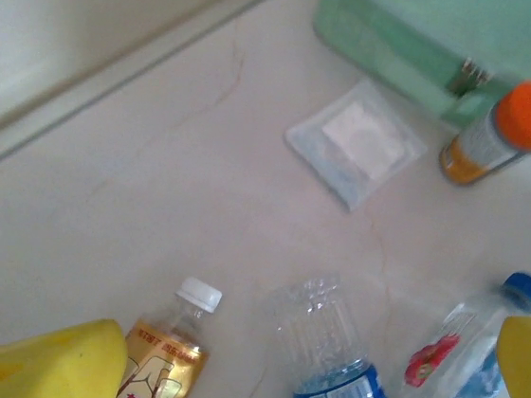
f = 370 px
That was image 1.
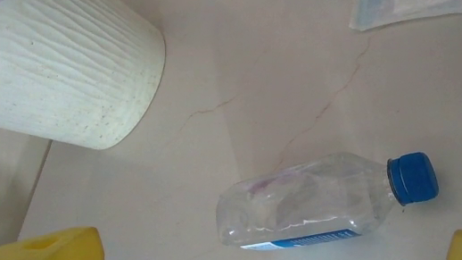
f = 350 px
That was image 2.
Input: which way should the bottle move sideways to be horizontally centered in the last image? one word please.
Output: left
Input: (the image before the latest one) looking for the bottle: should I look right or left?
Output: left
